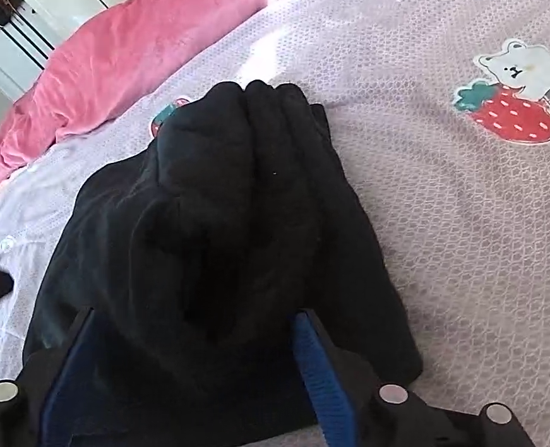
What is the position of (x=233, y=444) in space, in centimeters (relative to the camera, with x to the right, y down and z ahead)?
(-1.3, 8.8, 13.7)

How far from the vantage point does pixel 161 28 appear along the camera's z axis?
1.417 feet

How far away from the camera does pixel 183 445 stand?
0.465 ft

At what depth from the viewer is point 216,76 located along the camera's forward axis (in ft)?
1.289

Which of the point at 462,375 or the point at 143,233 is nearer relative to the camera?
the point at 462,375

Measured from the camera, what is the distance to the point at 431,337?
0.442ft

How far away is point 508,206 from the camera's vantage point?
0.500ft

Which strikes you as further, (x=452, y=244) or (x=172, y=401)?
(x=452, y=244)

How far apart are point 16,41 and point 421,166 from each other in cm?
362.1

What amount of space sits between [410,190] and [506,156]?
0.181 ft

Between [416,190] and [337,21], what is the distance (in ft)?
0.758

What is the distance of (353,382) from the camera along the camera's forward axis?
0.084 m

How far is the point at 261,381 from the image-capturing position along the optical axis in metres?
0.134

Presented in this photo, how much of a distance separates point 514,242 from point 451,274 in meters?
0.032

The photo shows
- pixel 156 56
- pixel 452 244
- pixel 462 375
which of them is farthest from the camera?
pixel 156 56

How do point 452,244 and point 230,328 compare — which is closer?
point 230,328

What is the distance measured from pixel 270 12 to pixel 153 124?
19.9cm

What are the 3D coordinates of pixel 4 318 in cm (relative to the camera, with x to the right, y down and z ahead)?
(-29.4, 10.9, 34.3)

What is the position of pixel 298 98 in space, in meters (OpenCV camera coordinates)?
(0.017, -0.079, 0.237)

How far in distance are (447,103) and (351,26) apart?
15.8 centimetres

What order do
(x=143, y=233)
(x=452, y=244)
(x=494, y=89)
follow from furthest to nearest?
(x=494, y=89), (x=452, y=244), (x=143, y=233)

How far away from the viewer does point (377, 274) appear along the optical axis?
0.138 meters

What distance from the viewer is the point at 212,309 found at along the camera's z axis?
0.132 meters
